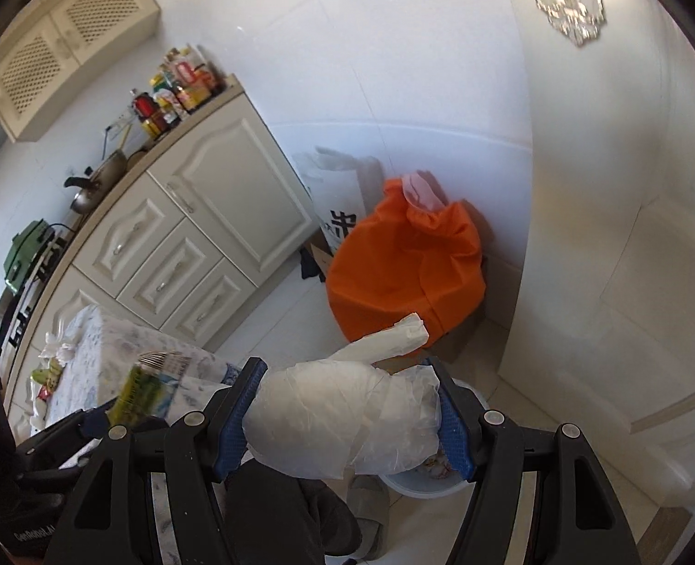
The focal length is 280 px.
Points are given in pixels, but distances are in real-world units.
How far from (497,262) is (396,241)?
9.31 inches

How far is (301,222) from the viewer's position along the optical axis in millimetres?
1149

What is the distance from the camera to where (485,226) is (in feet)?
1.705

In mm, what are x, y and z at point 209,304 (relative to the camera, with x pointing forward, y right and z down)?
(1017, -536, 84)

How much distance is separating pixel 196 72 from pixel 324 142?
545 millimetres

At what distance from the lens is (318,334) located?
3.276ft

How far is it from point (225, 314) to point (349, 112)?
2.935 ft

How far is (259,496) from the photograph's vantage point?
0.272m

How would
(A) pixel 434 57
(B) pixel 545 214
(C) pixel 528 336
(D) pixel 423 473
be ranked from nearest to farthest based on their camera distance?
(B) pixel 545 214, (A) pixel 434 57, (C) pixel 528 336, (D) pixel 423 473

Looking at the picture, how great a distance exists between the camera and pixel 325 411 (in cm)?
7.4

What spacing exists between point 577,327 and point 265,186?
1.000 m

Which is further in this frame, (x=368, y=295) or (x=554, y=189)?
(x=368, y=295)

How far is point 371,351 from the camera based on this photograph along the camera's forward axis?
0.336ft

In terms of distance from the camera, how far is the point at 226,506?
0.254 m

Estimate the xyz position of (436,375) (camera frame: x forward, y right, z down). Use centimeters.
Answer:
(9.1, 3.1, 3.2)

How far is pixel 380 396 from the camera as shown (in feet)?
0.262

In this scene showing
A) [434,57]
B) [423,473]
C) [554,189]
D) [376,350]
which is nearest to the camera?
[376,350]

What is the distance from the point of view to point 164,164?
0.688 metres

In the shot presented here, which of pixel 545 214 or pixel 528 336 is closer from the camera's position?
pixel 545 214

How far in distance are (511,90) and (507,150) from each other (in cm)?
10.4

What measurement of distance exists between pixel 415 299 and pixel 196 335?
0.914 meters

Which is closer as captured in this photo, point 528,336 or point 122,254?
point 528,336

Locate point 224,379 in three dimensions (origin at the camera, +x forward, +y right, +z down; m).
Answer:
(0.484, -0.234, 0.185)
